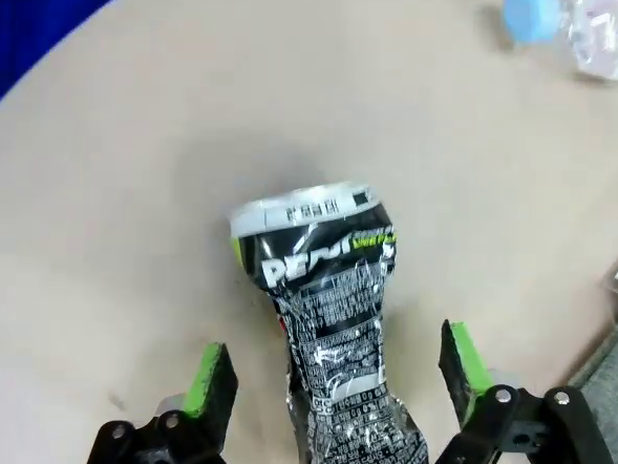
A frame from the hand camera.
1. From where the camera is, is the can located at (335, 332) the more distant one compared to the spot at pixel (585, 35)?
no
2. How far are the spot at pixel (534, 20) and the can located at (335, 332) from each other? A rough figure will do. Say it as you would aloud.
seventeen centimetres
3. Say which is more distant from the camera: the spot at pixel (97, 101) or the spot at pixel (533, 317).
the spot at pixel (533, 317)
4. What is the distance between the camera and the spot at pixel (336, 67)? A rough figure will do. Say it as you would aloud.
sixteen centimetres
